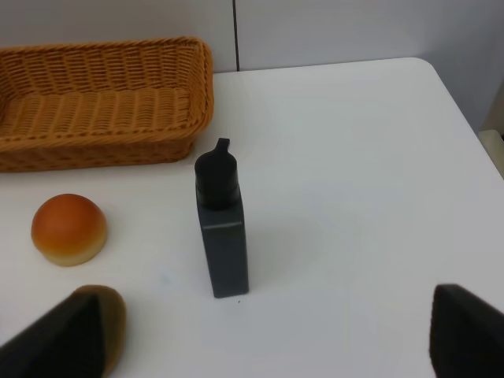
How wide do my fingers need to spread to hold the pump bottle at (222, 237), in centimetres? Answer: 3.3 cm
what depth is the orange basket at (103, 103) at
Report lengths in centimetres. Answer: 63.8 cm
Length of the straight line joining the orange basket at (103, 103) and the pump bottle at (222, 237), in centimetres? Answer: 35.8 cm
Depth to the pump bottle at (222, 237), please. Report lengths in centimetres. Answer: 36.4 cm
